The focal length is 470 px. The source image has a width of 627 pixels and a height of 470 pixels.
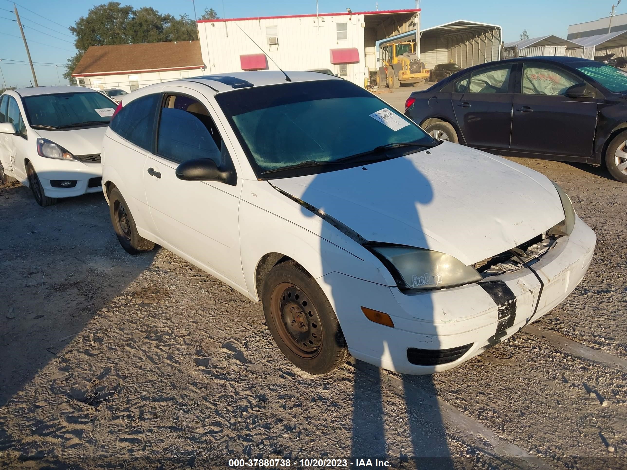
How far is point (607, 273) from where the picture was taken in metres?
3.88

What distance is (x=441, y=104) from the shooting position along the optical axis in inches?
301

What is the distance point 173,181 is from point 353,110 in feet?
4.98

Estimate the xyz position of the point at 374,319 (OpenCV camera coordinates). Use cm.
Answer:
(31, 43, 241)

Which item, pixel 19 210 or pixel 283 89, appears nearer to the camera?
pixel 283 89

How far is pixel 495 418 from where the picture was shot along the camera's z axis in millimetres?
2494

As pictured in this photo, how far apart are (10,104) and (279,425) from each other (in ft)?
26.3

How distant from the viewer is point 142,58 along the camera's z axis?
123ft

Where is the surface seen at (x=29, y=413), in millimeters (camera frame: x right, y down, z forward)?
(-1676, 1053, 2795)

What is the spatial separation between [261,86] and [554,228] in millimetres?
2323

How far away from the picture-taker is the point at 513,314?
246 centimetres

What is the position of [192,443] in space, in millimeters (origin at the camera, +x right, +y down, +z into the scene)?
(-632, 1089, 2473)

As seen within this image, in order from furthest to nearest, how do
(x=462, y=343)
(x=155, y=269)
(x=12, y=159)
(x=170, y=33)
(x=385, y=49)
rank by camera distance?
(x=170, y=33) → (x=385, y=49) → (x=12, y=159) → (x=155, y=269) → (x=462, y=343)

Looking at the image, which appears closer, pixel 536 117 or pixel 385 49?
pixel 536 117

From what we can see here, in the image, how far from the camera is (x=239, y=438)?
8.14 ft

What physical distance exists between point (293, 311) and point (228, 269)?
2.51 ft

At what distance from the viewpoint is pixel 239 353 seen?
10.6ft

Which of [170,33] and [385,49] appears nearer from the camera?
[385,49]

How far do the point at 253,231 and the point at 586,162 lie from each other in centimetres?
532

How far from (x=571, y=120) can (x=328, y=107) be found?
423 centimetres

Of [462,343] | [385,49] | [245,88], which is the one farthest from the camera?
[385,49]

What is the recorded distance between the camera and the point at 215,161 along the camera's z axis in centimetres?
330

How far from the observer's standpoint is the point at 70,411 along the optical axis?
2.79 meters
